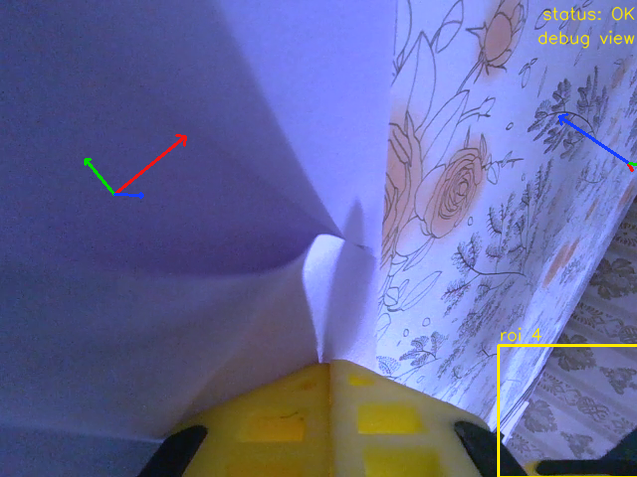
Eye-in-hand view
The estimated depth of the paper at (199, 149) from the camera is 0.048 m.
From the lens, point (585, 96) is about 0.155 m away.
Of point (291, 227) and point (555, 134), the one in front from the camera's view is point (291, 227).
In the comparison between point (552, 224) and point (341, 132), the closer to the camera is point (341, 132).
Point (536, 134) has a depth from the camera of 0.133 m.
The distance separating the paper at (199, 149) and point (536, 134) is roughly 0.126 m.
